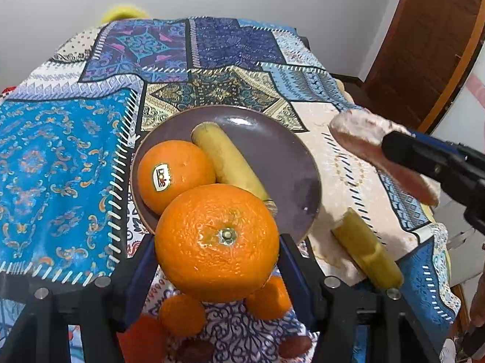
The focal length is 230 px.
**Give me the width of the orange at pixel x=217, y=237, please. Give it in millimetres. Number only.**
57

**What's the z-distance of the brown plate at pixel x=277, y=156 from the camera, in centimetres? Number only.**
25.1

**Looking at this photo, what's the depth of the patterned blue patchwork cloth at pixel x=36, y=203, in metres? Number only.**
0.172

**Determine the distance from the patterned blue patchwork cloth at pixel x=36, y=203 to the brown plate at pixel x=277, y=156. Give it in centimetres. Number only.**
27.0

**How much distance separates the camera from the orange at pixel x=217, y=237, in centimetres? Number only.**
9.1

